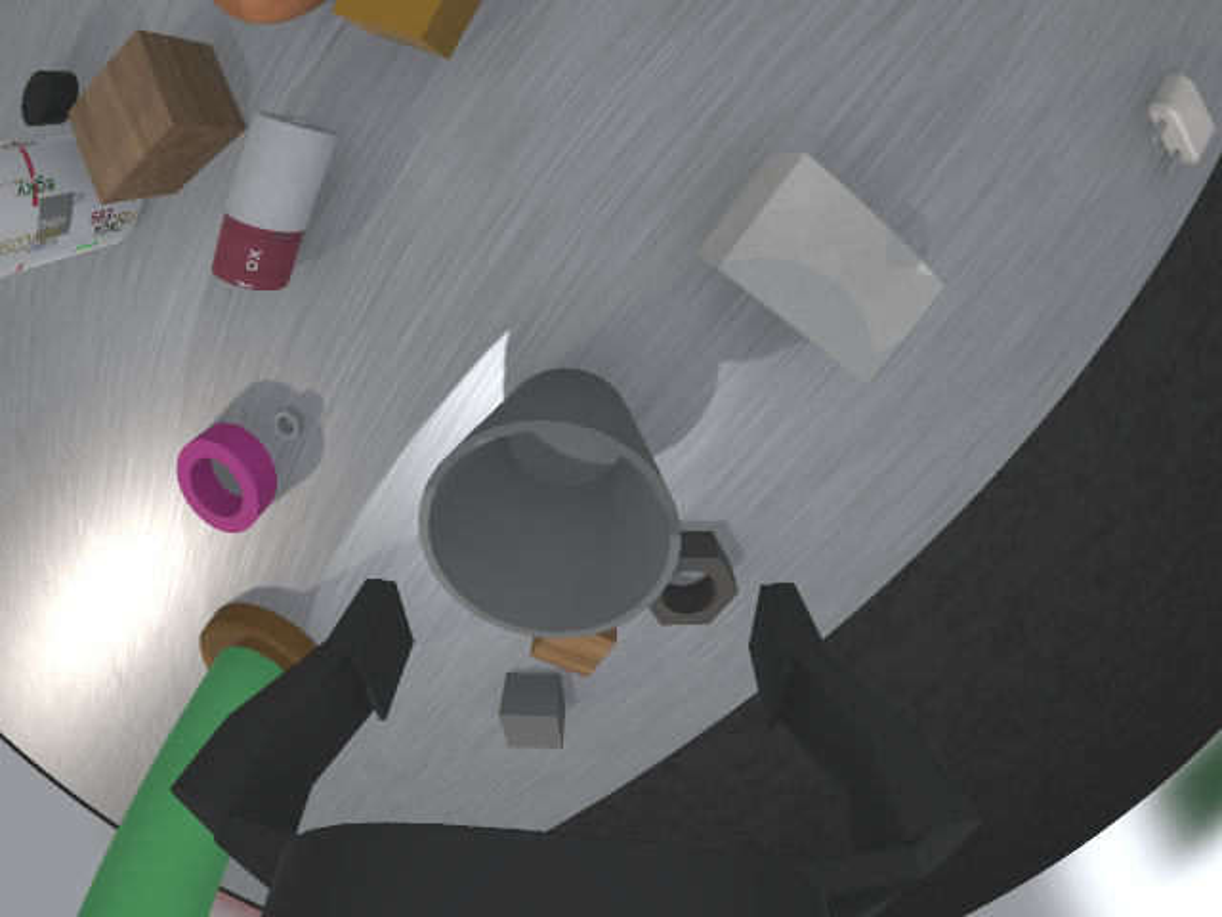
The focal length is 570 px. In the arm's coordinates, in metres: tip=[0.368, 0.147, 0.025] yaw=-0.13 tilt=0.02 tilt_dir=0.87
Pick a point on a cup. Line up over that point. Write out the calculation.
Cup: at (552, 512)
Where the gripper would land: (591, 419)
Error right in the image: about -0.015 m
Error up in the image: about -0.031 m
Image right, in the arm's axes = (cos(yaw), sin(yaw)) = (cos(-0.13), sin(-0.13)) = (0.992, -0.130)
Image up, in the arm's axes = (-sin(yaw), cos(yaw)) = (0.130, 0.992)
Move = error right * image right + error up * image up = -0.015 * (0.992, -0.130) + (-0.031) * (0.130, 0.992) = (-0.019, -0.029) m
Target = tip + move = (0.368, 0.147) + (-0.019, -0.029) = (0.349, 0.118) m
Distance to move = sqrt((-0.019)^2 + (-0.029)^2) = 0.035 m
Lined up before the move (within 0.02 m)? 0.035 >= 0.02, so no
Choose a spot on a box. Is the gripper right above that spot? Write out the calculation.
Box: at (823, 262)
Where the gripper would land: (591, 419)
Error right in the image: about 0.073 m
Error up in the image: about 0.068 m
Image right, in the arm's axes = (cos(yaw), sin(yaw)) = (cos(-0.13), sin(-0.13)) = (0.992, -0.130)
Image up, in the arm's axes = (-sin(yaw), cos(yaw)) = (0.130, 0.992)
Move = error right * image right + error up * image up = 0.073 * (0.992, -0.130) + 0.068 * (0.130, 0.992) = (0.081, 0.058) m
Target = tip + move = (0.368, 0.147) + (0.081, 0.058) = (0.449, 0.205) m
Distance to move = sqrt(0.081^2 + 0.058^2) = 0.100 m
Lined up (within 0.02 m)? 0.100 >= 0.02, so no
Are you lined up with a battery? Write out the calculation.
Battery: at (272, 201)
Where the gripper would land: (591, 419)
Error right in the image: about -0.106 m
Error up in the image: about 0.096 m
Image right, in the arm's axes = (cos(yaw), sin(yaw)) = (cos(-0.13), sin(-0.13)) = (0.992, -0.130)
Image up, in the arm's axes = (-sin(yaw), cos(yaw)) = (0.130, 0.992)
Move = error right * image right + error up * image up = -0.106 * (0.992, -0.130) + 0.096 * (0.130, 0.992) = (-0.093, 0.109) m
Target = tip + move = (0.368, 0.147) + (-0.093, 0.109) = (0.275, 0.256) m
Distance to move = sqrt((-0.093)^2 + 0.109^2) = 0.143 m
Lined up (within 0.02 m)? 0.143 >= 0.02, so no
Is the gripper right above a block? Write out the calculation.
Block: at (533, 709)
Where the gripper would land: (591, 419)
Error right in the image: about -0.034 m
Error up in the image: about -0.149 m
Image right, in the arm's axes = (cos(yaw), sin(yaw)) = (cos(-0.13), sin(-0.13)) = (0.992, -0.130)
Image up, in the arm's axes = (-sin(yaw), cos(yaw)) = (0.130, 0.992)
Move = error right * image right + error up * image up = -0.034 * (0.992, -0.130) + (-0.149) * (0.130, 0.992) = (-0.053, -0.143) m
Target = tip + move = (0.368, 0.147) + (-0.053, -0.143) = (0.315, 0.004) m
Distance to move = sqrt((-0.053)^2 + (-0.143)^2) = 0.153 m
Lined up (within 0.02 m)? 0.153 >= 0.02, so no
